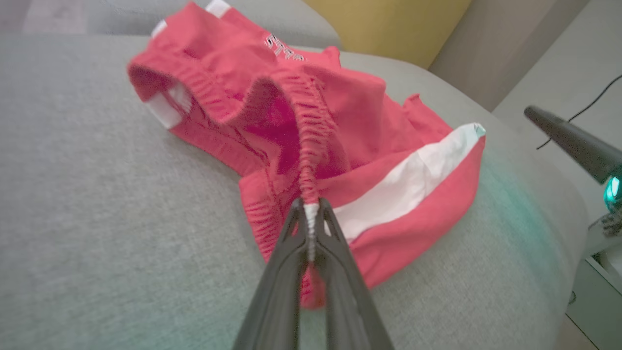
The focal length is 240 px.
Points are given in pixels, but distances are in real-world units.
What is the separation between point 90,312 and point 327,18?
0.871 m

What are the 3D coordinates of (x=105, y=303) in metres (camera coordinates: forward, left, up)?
(0.091, 0.083, -0.052)

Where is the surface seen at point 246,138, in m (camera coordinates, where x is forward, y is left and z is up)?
(0.137, 0.036, 0.021)

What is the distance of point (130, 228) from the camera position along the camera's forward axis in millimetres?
112

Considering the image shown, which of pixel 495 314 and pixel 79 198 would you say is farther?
pixel 495 314

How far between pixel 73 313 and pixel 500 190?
0.354 metres

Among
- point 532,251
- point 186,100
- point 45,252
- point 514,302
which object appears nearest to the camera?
point 45,252

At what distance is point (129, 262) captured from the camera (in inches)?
4.04

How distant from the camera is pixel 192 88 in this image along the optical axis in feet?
0.421

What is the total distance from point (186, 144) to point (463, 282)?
21.3 cm

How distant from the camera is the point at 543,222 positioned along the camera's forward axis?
10.34 inches

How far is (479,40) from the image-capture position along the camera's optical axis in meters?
0.719

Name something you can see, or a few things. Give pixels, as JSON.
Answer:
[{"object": "elastic waistband", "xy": [310, 147]}]

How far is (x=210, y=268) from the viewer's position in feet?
0.368

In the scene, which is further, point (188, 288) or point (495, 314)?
point (495, 314)

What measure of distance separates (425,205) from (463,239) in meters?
0.063

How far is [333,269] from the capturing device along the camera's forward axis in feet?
0.229

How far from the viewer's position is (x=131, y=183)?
12.6 cm
